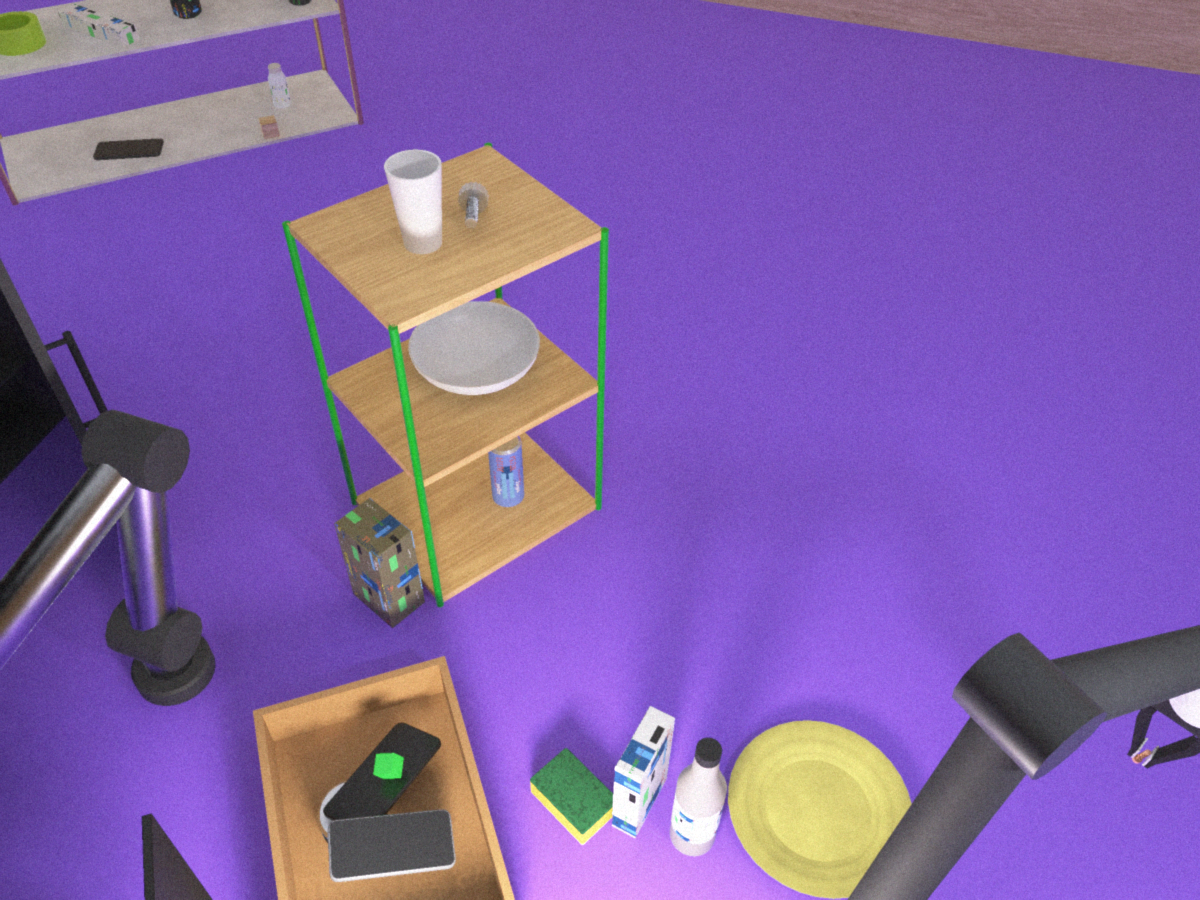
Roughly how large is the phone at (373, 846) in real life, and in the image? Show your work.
True span ~ 14.9 cm
Edge pixels: (328, 852), (452, 838)
Apparent span = sqrt((452 - 328)**2 + (852 - 838)**2) = 125 px
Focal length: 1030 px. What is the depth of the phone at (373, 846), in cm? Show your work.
Depth = focal length * true span / apparent span = 1030 * 14.9 / 125 = 122.8 cm
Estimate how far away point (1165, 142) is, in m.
2.540
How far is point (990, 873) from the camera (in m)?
1.307
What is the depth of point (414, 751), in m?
1.357
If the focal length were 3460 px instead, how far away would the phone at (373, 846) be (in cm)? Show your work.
Depth = focal length * true span / apparent span = 3460 * 14.9 / 125 = 412.4 cm
